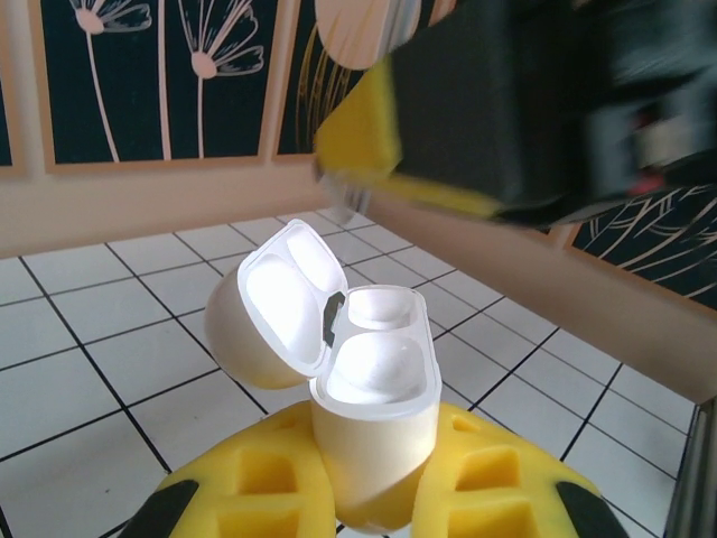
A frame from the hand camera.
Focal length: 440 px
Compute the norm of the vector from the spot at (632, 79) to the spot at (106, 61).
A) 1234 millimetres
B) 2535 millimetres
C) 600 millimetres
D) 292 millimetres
C)

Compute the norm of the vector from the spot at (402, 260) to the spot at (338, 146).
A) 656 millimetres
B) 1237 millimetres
A)

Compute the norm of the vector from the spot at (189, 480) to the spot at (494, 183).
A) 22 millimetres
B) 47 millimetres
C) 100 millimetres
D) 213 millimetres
C)

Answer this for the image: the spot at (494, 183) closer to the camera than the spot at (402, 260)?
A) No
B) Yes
B)

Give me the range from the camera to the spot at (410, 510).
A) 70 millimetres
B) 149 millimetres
A)

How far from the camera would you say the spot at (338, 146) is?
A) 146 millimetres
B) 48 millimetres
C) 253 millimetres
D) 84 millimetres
A)

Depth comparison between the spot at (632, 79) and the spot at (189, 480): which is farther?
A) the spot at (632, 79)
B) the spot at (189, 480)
A)

